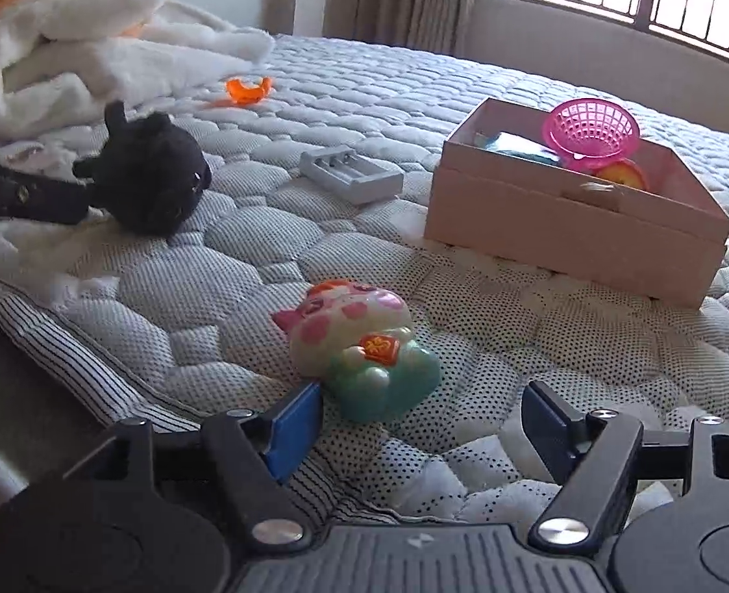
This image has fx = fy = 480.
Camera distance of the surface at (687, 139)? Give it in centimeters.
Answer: approximately 81.3 cm
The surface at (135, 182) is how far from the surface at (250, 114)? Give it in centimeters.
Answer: approximately 31.6 cm
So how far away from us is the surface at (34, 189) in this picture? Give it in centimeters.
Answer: approximately 15.1 cm
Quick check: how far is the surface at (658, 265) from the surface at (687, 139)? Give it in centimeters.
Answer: approximately 80.1 cm
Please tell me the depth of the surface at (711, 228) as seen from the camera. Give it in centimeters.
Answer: approximately 23.8 cm
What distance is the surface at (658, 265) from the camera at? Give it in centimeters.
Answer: approximately 26.2 cm
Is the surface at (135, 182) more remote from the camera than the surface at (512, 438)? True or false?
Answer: true
